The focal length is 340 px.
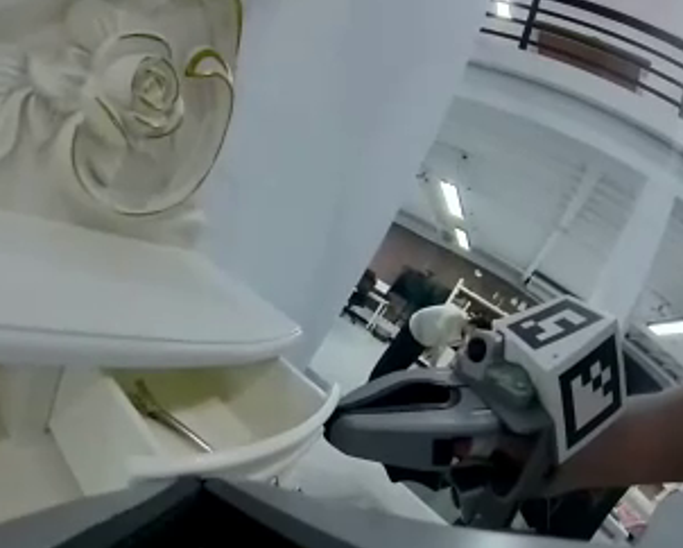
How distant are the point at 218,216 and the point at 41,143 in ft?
0.628

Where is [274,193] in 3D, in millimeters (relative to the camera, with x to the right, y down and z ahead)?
(-71, -92, 383)

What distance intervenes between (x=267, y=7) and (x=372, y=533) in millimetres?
338

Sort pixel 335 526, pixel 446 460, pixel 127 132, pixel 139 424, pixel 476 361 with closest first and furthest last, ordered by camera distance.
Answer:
pixel 335 526 < pixel 139 424 < pixel 127 132 < pixel 446 460 < pixel 476 361

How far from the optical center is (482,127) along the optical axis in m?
3.157

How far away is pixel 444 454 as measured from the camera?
19.9 cm

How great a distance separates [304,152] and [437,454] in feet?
1.081

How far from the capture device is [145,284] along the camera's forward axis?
0.160 meters

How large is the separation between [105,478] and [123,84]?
0.209m

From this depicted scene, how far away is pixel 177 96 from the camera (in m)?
0.192

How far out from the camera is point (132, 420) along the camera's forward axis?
9.7cm

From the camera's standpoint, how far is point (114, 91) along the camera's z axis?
154 millimetres

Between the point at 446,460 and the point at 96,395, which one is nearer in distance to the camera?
the point at 96,395

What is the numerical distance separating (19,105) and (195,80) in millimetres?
122

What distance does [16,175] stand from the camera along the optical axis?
0.133m

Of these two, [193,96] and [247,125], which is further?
[247,125]

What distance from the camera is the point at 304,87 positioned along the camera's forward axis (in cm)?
34.0

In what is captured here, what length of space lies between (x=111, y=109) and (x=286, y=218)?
27.9 centimetres

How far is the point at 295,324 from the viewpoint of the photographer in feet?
0.831

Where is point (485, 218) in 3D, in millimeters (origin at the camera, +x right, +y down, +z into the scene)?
(1754, -671, 4381)

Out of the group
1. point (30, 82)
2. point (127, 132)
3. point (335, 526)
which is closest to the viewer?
point (335, 526)

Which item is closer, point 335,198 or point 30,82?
point 30,82

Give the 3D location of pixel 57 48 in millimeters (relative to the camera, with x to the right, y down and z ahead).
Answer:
(-138, -133, 127)
